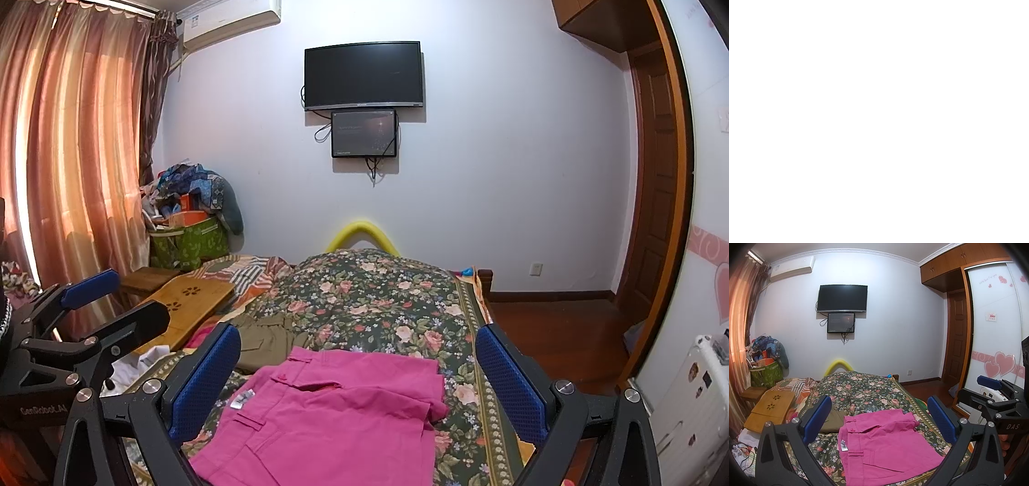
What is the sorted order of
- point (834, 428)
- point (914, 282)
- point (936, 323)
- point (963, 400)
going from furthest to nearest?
point (936, 323)
point (914, 282)
point (834, 428)
point (963, 400)

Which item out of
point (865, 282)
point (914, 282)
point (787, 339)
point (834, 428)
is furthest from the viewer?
point (914, 282)

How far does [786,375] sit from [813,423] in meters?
2.03

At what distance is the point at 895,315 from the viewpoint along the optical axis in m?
1.80

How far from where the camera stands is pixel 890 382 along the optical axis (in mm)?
913

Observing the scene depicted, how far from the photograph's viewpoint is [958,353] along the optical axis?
6.153 ft

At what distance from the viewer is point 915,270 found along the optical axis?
1.66 m

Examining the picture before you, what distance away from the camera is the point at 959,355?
1.85 meters

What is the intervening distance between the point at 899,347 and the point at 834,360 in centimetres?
110.6

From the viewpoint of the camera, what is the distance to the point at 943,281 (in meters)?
1.45

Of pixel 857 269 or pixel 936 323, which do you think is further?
pixel 936 323

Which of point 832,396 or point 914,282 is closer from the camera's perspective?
point 832,396

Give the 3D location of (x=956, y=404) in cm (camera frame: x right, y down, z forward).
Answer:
(108.9, 58.2, 128.2)

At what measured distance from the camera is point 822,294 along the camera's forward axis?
1.30 metres

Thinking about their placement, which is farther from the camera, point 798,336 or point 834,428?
point 798,336

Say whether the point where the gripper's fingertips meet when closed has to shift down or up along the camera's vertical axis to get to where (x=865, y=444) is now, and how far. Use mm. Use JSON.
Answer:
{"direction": "down", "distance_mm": 235}

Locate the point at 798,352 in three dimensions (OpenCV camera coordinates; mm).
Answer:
(-1247, -167, 1458)

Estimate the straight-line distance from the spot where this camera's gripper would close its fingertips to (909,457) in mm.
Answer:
297

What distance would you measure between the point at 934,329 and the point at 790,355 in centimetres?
270.2

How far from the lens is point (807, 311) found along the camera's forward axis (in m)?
1.36

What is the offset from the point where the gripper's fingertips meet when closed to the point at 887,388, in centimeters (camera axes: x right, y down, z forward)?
(5.5, 14.6, 68.6)

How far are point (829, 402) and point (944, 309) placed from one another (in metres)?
2.80

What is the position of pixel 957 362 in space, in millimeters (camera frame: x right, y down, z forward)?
(1546, -14, 1920)

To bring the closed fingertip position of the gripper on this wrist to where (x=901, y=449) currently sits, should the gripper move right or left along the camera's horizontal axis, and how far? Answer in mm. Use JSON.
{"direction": "right", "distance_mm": 72}

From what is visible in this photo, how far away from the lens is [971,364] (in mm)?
1108

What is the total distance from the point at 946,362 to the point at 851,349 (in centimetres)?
197.0

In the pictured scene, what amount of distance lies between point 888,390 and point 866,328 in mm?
1208
